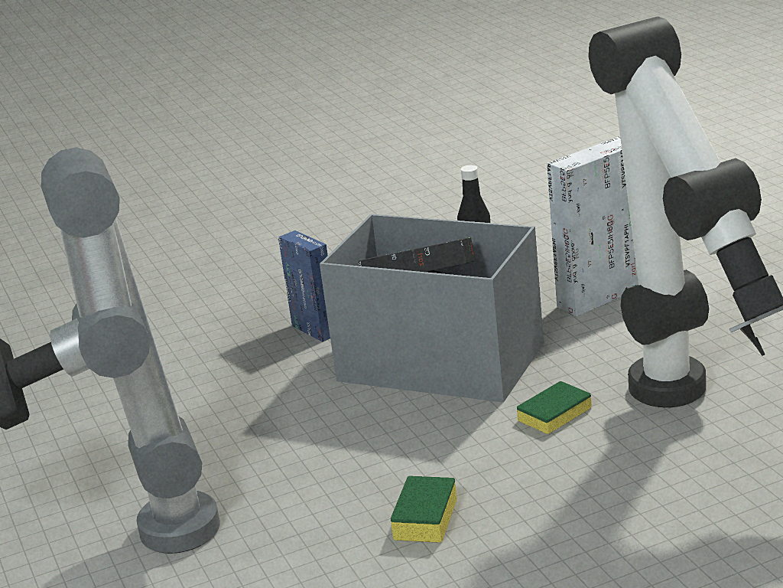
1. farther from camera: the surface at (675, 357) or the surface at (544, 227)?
The surface at (544, 227).
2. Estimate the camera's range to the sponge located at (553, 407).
237 cm.
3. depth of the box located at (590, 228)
264 cm.
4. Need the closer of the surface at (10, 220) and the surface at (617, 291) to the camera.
The surface at (617, 291).
